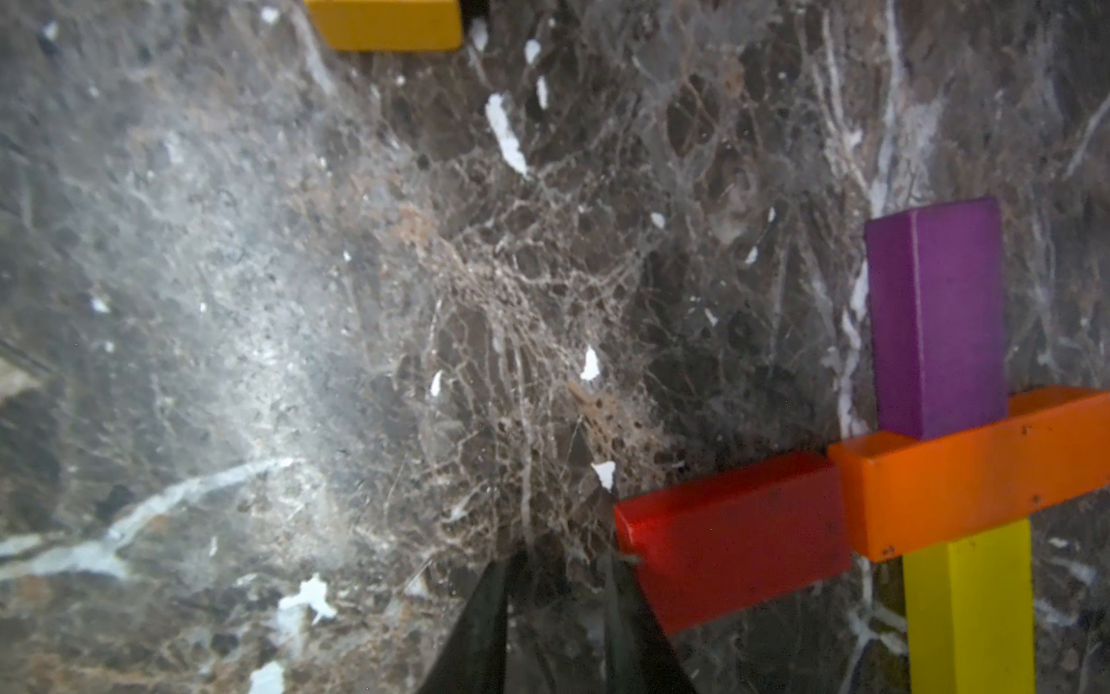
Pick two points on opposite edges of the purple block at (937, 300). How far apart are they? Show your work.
Actual size ≈ 5.9 cm
Opposite edges: (932, 205), (945, 435)
Apparent size = √((945 − 932)² + (435 − 205)²) = 230 px
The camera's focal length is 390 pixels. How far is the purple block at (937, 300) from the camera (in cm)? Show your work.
Distance from the camera = focal length × actual size ÷ apparent size = 390 × 5.9 ÷ 230 = 10.0 cm
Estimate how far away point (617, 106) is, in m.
0.10
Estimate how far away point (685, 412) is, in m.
0.11
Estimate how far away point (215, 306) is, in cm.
8.9
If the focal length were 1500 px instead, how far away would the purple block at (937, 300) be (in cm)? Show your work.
Distance from the camera = focal length × actual size ÷ apparent size = 1500 × 5.9 ÷ 230 = 38.5 cm
